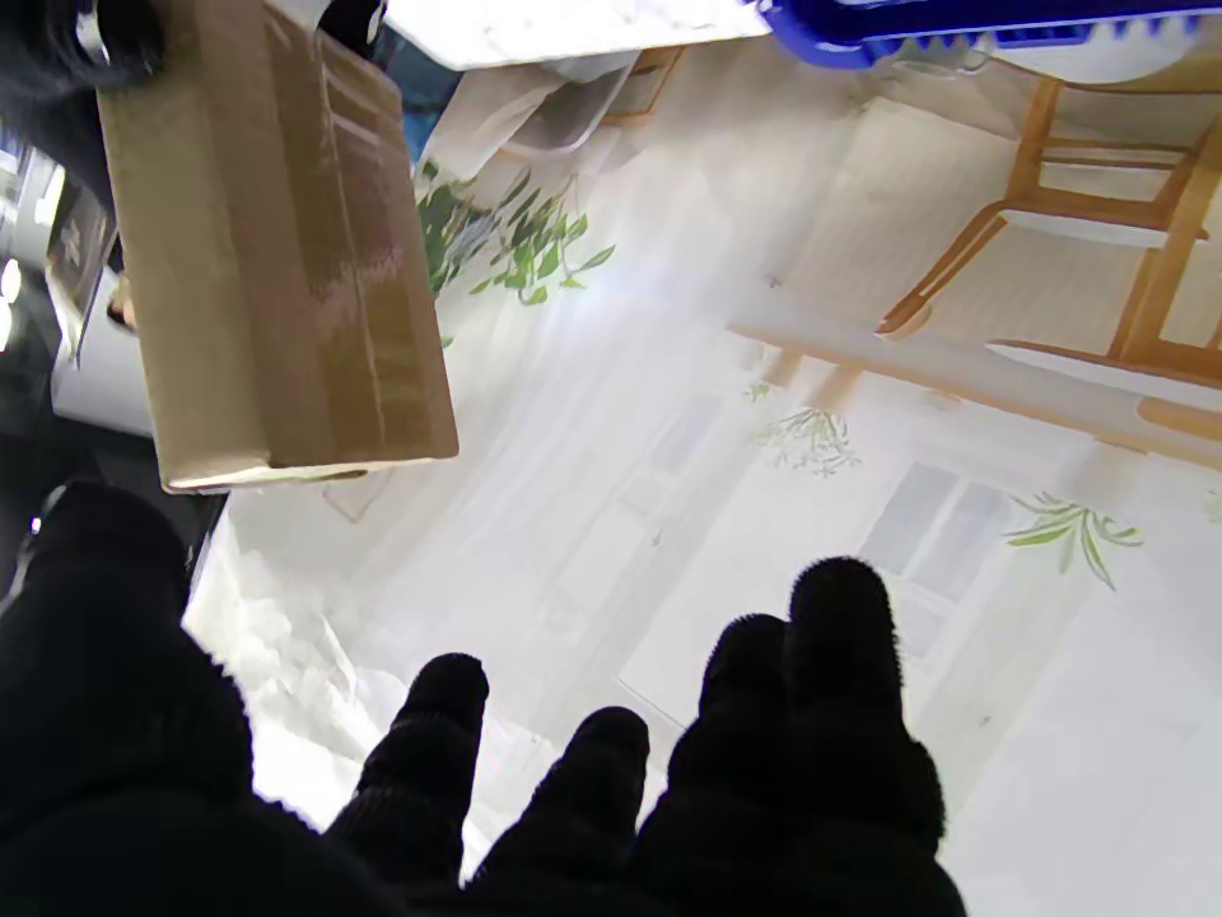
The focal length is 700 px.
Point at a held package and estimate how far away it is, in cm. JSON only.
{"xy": [274, 242], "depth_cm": 18.2}
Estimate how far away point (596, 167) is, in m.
0.796
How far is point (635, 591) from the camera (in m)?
0.663
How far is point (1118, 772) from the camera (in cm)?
44.9
